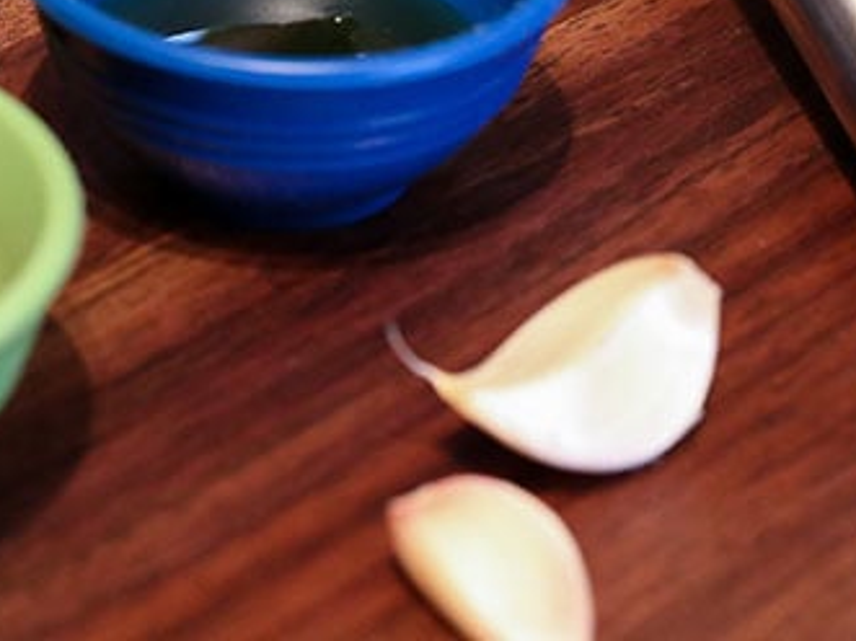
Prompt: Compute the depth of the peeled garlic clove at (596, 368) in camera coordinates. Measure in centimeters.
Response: 49.7 centimeters

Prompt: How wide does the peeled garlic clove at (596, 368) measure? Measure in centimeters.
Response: 2.5 centimeters

